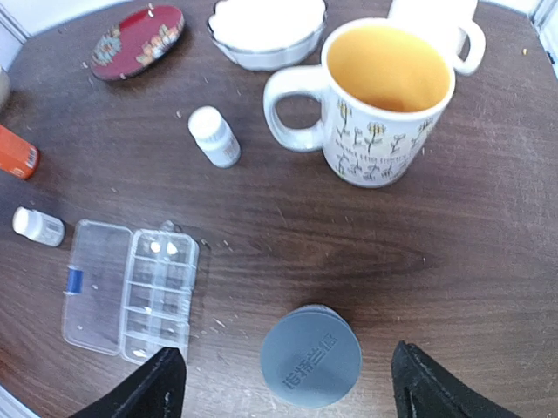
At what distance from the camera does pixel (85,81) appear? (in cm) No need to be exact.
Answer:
36 centimetres
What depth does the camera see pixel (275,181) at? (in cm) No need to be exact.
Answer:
28 centimetres
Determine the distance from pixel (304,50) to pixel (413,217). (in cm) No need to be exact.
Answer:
21 centimetres
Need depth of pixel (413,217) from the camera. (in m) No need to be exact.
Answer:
0.25 metres
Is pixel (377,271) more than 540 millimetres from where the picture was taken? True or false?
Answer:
false
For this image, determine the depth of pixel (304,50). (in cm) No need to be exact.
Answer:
29 centimetres
